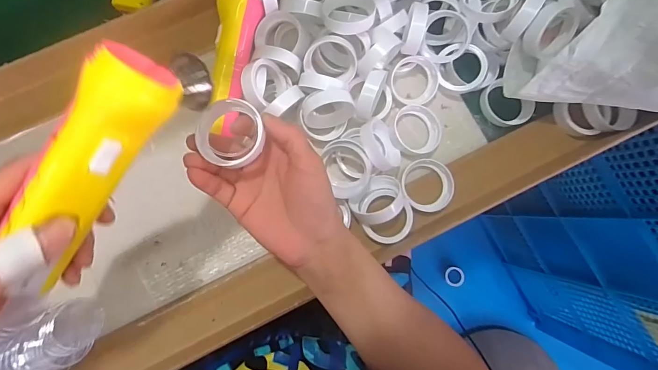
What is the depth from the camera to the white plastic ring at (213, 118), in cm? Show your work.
Edges: (194, 133), (265, 133)
Actual size across the view ≈ 5.7 cm
Size in pixels = 265 - 194 = 71 px
Focal length ≈ 370 px
Distance = focal length * actual size / size in pixels = 370 * 5.7 / 71 = 29.7 cm
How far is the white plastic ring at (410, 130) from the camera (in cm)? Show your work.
Edges: (417, 105), (417, 156)
Actual size across the view ≈ 5.5 cm
Size in pixels = 156 - 105 = 51 px
Distance = focal length * actual size / size in pixels = 370 * 5.5 / 51 = 39.9 cm
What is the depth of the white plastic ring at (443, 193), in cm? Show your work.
Edges: (427, 158), (427, 213)
Actual size across the view ≈ 5.8 cm
Size in pixels = 213 - 158 = 55 px
Distance = focal length * actual size / size in pixels = 370 * 5.8 / 55 = 39.0 cm
